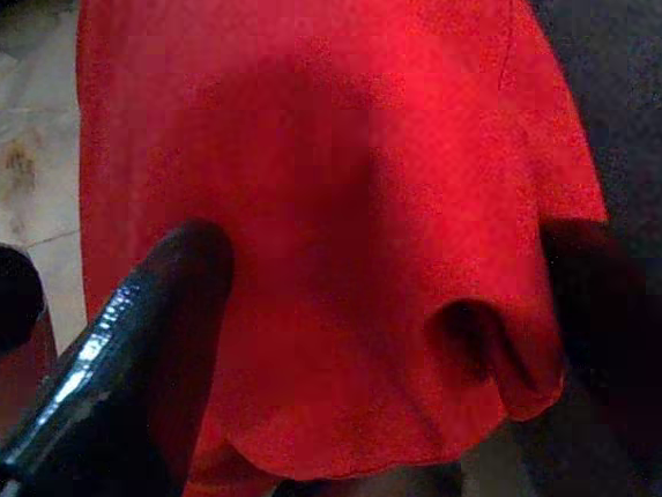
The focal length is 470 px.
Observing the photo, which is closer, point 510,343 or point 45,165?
point 510,343

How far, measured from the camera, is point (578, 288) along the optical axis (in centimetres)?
7.5

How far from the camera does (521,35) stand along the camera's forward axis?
0.10 meters

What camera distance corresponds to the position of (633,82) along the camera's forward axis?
10.4 cm

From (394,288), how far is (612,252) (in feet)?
0.11

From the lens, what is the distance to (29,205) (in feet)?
2.55

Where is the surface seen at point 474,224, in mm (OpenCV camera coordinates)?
(22, -4, 72)

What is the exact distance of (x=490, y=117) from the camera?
76 mm

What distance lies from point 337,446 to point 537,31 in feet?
0.35

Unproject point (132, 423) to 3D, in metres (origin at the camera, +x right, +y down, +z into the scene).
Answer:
(-0.024, 0.021, 0.057)

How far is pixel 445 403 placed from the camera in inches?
3.64

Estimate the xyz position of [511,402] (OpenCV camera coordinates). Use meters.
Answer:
(0.034, 0.029, 0.088)

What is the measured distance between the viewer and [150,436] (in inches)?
2.42

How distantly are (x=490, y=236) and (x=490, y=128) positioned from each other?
1.8cm

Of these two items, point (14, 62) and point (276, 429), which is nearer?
point (276, 429)

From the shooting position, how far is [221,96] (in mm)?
92

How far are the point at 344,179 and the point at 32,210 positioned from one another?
84.7 cm

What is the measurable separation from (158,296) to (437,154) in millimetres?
46

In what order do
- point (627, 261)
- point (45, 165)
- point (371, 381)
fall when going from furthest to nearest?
point (45, 165) → point (371, 381) → point (627, 261)

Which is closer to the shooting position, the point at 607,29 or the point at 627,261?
the point at 627,261

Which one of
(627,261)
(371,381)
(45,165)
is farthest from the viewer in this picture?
(45,165)

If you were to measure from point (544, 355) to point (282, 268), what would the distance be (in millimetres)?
53

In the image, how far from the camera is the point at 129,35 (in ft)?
0.40
